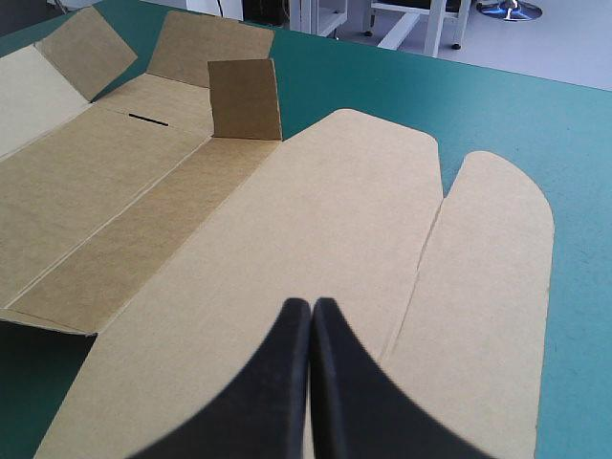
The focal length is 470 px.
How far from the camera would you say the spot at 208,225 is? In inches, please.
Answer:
16.8 in
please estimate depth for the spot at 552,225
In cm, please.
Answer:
43.7 cm
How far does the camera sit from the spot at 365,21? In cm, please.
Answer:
274.0 cm
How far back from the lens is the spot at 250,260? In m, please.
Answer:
0.394 m
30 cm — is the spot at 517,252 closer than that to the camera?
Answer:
Nope
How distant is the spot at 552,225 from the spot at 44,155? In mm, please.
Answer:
517 mm
